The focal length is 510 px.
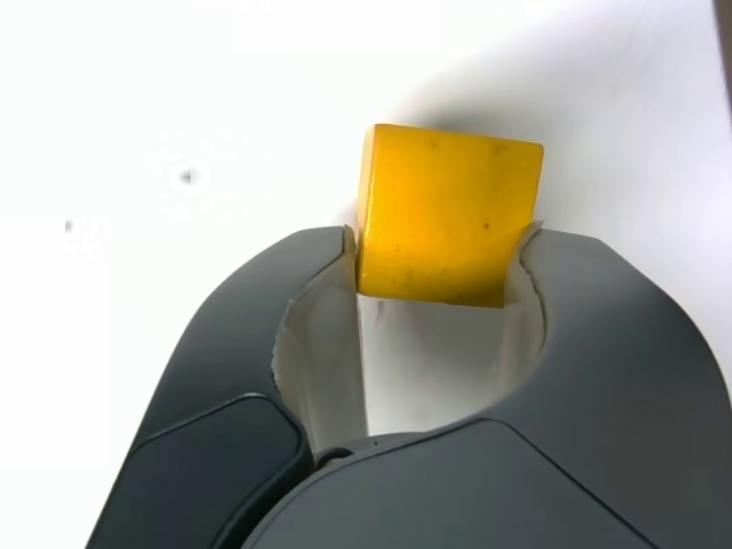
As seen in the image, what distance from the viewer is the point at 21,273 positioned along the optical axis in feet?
0.72

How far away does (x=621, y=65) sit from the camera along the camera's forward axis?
0.674 ft

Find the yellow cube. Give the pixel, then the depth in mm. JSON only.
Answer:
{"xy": [445, 215], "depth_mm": 116}

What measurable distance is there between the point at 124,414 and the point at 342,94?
180mm

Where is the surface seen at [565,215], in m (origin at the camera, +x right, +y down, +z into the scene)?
(0.086, -0.025, 0.221)

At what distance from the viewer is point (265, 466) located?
0.07 m

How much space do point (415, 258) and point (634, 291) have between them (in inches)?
1.84

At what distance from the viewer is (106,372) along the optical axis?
0.23m

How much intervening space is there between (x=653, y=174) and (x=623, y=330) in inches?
6.71

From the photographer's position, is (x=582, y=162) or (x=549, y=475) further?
(x=582, y=162)

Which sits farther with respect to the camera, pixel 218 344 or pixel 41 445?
pixel 41 445

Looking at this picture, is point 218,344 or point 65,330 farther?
point 65,330

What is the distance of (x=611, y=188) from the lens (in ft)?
0.72

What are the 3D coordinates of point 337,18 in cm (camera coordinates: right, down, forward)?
(-1.1, -9.9, 19.7)

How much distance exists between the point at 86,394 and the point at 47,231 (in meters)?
0.08

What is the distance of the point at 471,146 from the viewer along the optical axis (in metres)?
0.11

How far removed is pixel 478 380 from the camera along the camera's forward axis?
0.24 meters

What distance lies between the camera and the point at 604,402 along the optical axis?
6.6 cm
